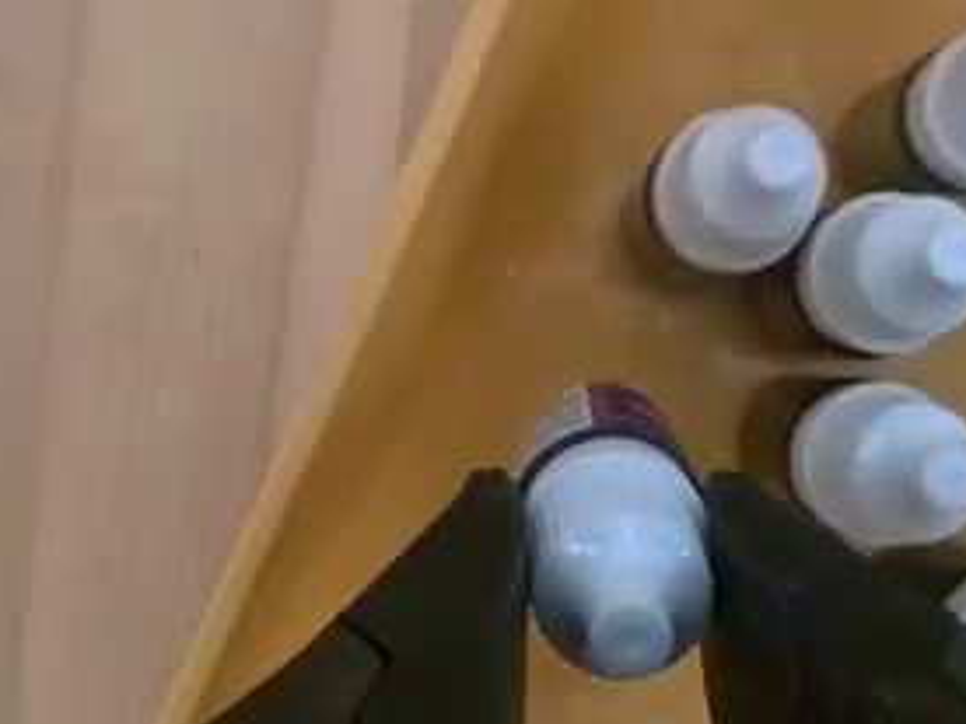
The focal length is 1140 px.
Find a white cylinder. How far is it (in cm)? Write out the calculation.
Pixel: (894, 260)
Opposite edges: (896, 194), (896, 355)
Span in pixels = 355 - 194 = 161 px
Real span ≈ 1.7 cm
Distance = focal length × real span / span in pixels = 1140 × 1.7 / 161 = 12.0 cm
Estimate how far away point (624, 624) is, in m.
0.09
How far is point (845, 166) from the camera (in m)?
0.15
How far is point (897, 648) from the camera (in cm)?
6.9
